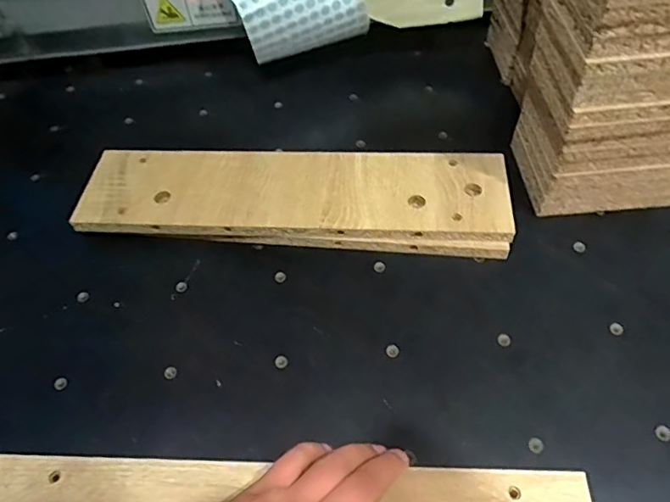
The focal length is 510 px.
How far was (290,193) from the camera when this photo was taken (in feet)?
1.43

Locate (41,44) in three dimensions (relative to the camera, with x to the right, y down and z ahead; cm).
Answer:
(-30.5, -21.5, 53.0)

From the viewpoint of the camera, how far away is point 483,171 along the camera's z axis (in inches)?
17.21

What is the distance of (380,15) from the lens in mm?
531

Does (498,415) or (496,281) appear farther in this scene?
(496,281)

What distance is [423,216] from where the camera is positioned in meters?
0.42

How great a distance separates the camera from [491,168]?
43.9 cm

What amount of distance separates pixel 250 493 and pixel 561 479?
186 millimetres

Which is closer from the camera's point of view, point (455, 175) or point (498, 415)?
point (498, 415)

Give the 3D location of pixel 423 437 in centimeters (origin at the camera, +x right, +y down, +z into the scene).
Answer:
(5.9, 12.4, 33.7)

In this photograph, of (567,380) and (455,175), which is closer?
(567,380)

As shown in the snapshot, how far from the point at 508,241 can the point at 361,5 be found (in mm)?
286

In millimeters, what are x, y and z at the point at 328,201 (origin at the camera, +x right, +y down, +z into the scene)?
(-5, -42, 428)

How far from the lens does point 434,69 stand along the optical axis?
0.59 m

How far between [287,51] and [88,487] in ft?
1.40

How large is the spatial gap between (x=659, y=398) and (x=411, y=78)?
0.41 meters

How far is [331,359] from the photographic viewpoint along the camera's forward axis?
0.37m

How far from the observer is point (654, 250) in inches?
16.14

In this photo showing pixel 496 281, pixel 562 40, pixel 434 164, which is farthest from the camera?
pixel 434 164

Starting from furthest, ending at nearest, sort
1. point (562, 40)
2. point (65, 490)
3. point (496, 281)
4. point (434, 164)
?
point (434, 164), point (496, 281), point (562, 40), point (65, 490)

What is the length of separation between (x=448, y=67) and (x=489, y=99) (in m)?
0.07

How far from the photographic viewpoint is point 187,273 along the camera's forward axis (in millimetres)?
429

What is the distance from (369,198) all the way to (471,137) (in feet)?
0.89
